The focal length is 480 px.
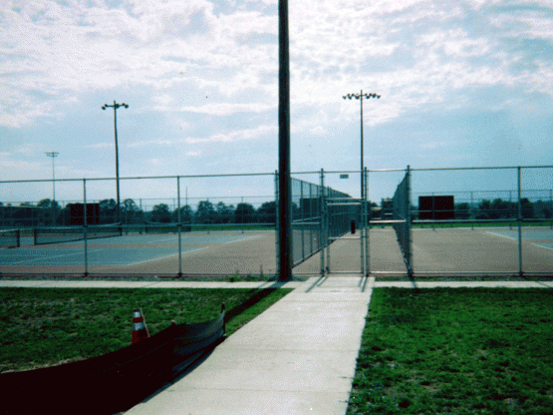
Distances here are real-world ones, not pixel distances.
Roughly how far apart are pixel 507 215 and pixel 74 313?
764 inches

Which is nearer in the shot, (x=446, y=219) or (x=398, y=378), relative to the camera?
(x=398, y=378)

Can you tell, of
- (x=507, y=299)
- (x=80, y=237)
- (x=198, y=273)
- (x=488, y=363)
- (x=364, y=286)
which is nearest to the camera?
(x=488, y=363)

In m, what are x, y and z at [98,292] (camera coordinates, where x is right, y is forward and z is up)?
(-4.22, 11.27, -2.01)

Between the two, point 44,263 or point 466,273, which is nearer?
point 466,273

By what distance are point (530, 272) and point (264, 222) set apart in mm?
9155

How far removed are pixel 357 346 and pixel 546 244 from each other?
2034cm

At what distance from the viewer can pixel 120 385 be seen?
14.8 ft

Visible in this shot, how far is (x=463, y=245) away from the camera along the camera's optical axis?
2288cm

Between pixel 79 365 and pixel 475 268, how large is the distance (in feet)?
41.6

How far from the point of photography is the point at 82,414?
418 cm

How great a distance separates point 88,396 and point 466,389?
3624 millimetres

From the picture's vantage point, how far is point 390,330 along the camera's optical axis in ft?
23.2

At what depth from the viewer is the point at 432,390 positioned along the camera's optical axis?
15.9ft

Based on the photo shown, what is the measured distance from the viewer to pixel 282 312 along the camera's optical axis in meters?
8.66

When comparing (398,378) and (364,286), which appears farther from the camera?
(364,286)

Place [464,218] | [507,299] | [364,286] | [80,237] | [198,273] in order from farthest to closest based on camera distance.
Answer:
[80,237] → [464,218] → [198,273] → [364,286] → [507,299]

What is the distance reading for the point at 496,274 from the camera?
12406mm

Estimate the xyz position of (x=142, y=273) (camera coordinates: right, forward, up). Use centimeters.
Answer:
(-402, 1435, -199)

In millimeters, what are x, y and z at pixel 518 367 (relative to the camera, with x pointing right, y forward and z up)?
(2722, 5409, -1799)

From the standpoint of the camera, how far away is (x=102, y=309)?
30.3ft

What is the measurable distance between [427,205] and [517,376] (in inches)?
449

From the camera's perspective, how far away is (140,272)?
49.1 ft
